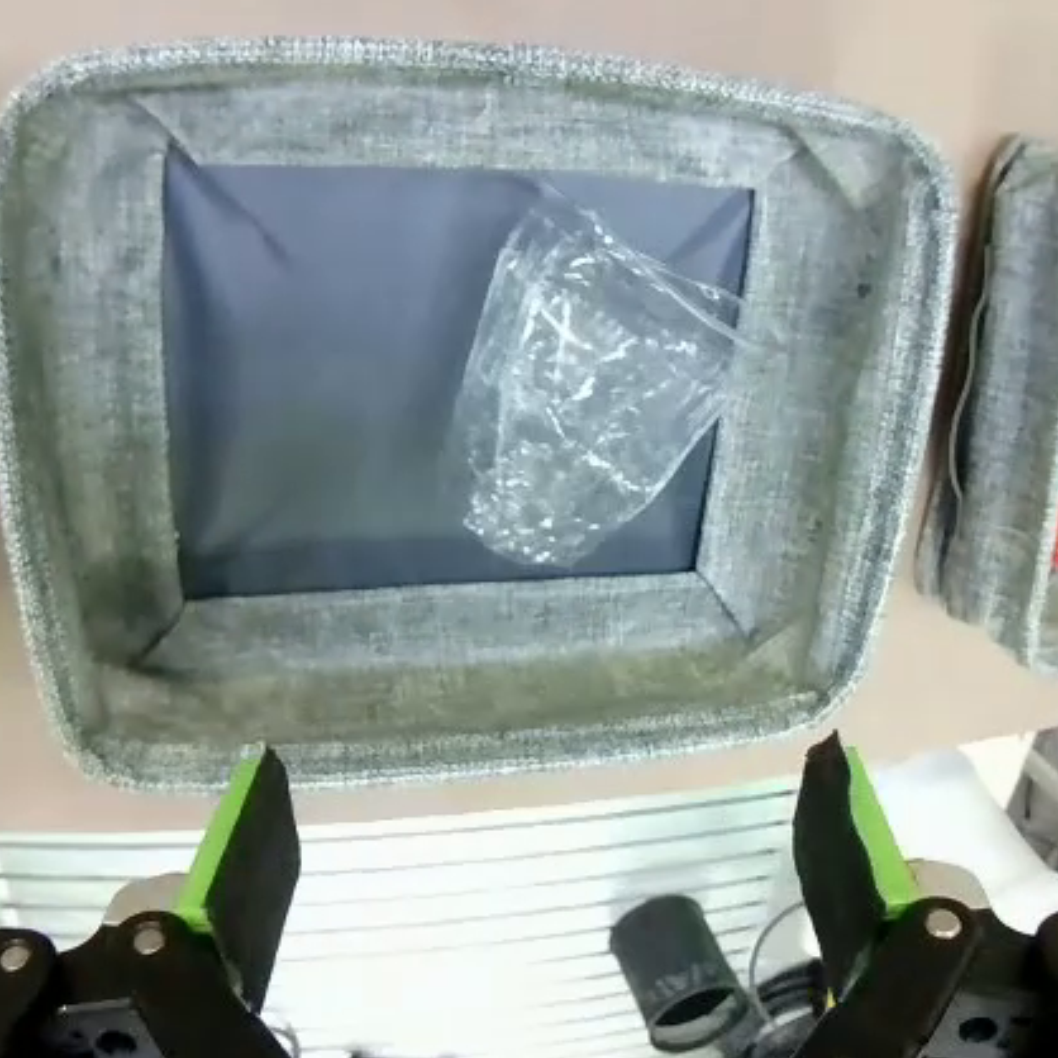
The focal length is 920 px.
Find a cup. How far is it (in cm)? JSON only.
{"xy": [591, 375], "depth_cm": 32.8}
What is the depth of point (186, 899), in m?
0.106
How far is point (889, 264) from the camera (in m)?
0.281
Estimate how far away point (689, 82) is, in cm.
22.2
